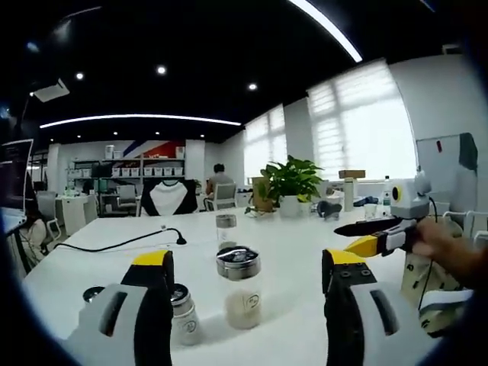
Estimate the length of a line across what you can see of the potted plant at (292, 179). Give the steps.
True size ≈ 33.0 cm
Endpoints: (272, 201), (311, 161)
Size in pixels = √((311 - 272)² + (201 - 161)²) = 56 px
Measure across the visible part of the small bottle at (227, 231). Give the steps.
True size ≈ 5.1 cm
Endpoints: (216, 232), (236, 231)
Size in pixels = √((236 - 216)² + (232 - 231)²) = 20 px
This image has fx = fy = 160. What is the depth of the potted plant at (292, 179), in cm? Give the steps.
Depth = focal length × true size / size in pixels = 160 × 33.0 / 56 = 94.3 cm
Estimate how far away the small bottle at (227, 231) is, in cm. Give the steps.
Depth = focal length × true size / size in pixels = 160 × 5.1 / 20 = 40.8 cm
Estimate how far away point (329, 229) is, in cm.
61.2
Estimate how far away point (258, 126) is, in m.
3.98
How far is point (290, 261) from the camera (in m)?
0.38
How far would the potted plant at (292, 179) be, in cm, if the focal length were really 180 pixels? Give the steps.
Depth = focal length × true size / size in pixels = 180 × 33.0 / 56 = 106.1 cm
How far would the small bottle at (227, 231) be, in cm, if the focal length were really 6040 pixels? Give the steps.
Depth = focal length × true size / size in pixels = 6040 × 5.1 / 20 = 1540.2 cm
